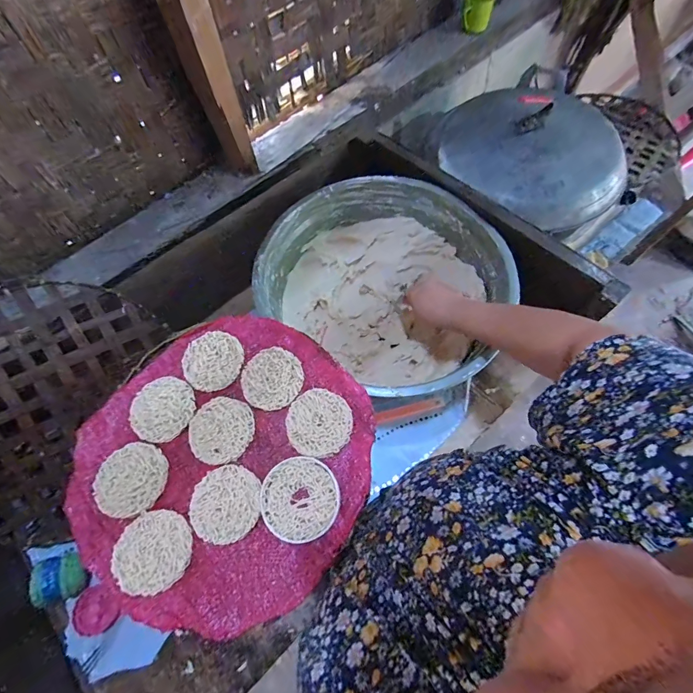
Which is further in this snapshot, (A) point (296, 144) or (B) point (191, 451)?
(A) point (296, 144)

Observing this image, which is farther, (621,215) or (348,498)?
(621,215)

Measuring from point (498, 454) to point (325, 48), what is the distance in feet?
3.038

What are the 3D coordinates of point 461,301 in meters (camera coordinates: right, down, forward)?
(0.164, -0.064, 0.517)

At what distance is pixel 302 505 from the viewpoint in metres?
0.401

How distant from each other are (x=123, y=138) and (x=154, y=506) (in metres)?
0.610

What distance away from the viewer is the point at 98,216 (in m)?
0.688

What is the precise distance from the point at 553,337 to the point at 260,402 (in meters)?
0.352

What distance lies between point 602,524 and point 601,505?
11 mm

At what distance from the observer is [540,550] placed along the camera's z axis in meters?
0.217

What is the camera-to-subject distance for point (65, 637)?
0.526 metres

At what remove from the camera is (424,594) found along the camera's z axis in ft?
0.836

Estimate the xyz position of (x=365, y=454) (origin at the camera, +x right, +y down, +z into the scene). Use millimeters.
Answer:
(21, 126, 420)

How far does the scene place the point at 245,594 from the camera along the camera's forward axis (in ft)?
1.219

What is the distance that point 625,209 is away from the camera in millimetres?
1149

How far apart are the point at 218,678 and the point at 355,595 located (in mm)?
391

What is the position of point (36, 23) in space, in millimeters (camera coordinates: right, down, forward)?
(-397, -413, 460)

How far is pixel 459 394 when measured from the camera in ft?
2.203

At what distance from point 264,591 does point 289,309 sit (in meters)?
0.428

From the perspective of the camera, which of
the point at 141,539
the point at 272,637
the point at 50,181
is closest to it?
the point at 141,539

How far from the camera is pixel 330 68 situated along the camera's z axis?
0.853 metres

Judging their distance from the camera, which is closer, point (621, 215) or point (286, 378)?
point (286, 378)

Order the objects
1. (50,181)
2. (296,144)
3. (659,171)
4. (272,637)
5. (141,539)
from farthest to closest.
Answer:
(659,171)
(296,144)
(50,181)
(272,637)
(141,539)
